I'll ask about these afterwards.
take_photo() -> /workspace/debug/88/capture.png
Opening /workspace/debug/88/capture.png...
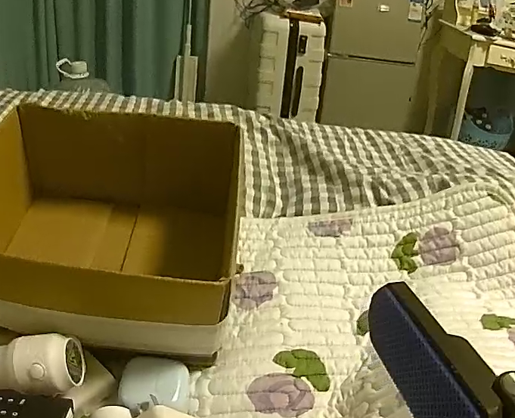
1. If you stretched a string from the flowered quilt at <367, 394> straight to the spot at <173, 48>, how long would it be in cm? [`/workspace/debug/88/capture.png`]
217.5cm
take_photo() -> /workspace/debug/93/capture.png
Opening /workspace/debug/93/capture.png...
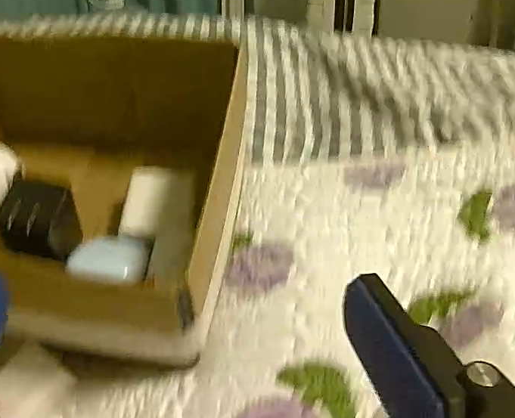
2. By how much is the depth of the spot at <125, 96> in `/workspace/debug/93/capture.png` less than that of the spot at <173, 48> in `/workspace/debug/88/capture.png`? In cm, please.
188.5cm
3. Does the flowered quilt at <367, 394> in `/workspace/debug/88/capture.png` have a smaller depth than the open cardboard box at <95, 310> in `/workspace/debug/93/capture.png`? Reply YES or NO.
NO
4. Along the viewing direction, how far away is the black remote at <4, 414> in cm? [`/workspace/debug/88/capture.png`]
24.0cm
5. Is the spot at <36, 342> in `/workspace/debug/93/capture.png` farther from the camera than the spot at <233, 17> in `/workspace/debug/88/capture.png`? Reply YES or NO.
NO
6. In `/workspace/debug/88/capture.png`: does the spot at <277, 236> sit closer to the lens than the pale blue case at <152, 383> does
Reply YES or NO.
NO
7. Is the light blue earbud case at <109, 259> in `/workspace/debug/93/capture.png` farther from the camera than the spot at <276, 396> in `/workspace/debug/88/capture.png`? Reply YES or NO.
NO
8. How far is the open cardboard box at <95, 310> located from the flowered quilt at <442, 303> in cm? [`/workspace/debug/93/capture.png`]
20.5cm
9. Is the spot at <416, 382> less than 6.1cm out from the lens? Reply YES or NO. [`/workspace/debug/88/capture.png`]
NO
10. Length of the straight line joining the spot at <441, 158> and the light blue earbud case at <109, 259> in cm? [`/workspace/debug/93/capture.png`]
24.9cm
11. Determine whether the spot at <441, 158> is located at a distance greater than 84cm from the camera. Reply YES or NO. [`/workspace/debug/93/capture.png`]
NO
